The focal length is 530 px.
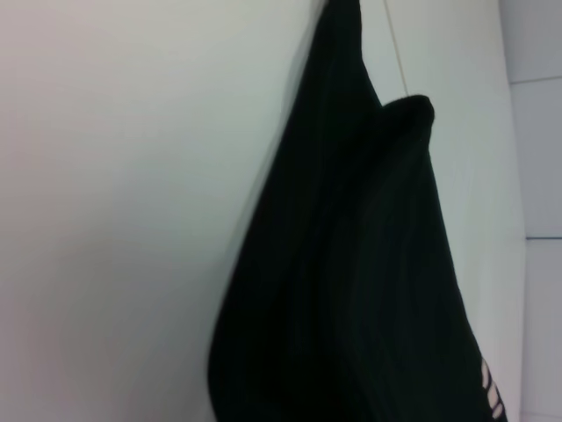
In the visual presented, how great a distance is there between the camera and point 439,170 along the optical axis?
0.424 metres

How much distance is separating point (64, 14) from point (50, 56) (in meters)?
0.010

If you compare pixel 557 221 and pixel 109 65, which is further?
pixel 557 221

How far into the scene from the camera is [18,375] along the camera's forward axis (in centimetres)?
9.9

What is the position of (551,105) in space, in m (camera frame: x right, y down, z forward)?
(0.472, -0.187, 0.925)

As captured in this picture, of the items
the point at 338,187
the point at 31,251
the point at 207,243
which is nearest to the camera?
the point at 31,251

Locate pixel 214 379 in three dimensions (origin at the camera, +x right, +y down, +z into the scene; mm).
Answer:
(-17, 46, 150)

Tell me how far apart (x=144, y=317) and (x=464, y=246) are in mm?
435

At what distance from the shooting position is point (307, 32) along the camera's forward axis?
0.713ft

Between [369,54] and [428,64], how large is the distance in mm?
139

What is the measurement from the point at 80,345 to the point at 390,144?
17.7cm

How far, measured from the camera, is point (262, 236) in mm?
175

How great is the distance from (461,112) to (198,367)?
0.445m

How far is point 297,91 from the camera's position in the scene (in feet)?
0.676

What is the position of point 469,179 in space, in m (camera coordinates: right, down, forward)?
(0.197, -0.035, 0.546)

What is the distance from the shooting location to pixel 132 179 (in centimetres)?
12.6

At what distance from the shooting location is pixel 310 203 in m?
0.195

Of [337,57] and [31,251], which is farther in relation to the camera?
[337,57]

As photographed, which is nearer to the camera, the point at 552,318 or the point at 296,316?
the point at 296,316

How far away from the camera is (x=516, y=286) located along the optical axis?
36.71 inches

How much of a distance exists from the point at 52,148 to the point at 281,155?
0.097m

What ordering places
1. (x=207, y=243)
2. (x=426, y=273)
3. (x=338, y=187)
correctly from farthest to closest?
(x=426, y=273), (x=338, y=187), (x=207, y=243)

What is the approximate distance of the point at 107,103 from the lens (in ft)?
0.394
